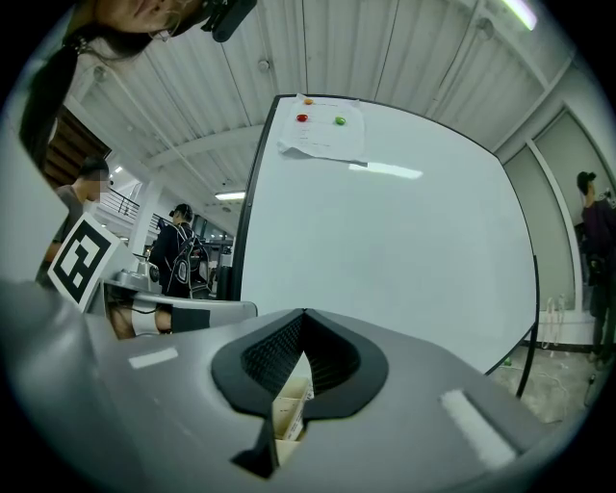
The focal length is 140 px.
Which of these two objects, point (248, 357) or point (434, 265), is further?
point (434, 265)

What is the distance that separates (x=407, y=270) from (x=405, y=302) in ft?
0.182

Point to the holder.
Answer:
[288, 410]

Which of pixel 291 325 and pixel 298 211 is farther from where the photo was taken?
pixel 298 211

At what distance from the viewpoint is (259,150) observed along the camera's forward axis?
27.7 cm

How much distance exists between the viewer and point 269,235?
233 millimetres

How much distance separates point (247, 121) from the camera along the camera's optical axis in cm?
114.0

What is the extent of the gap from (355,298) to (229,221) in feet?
10.548

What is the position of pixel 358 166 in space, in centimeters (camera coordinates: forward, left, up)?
(26.6, -10.1, 15.8)

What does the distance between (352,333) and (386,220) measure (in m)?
0.221

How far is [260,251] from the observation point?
226mm

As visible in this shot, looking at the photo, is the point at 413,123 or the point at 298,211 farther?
the point at 413,123

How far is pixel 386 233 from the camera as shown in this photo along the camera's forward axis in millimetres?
234

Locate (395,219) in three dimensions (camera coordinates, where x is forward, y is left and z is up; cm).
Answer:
(24.0, -15.7, 4.5)

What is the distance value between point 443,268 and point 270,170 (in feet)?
1.260

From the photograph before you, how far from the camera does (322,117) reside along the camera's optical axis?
30.1 centimetres

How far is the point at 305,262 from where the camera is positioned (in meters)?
0.223

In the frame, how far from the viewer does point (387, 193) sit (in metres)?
0.252
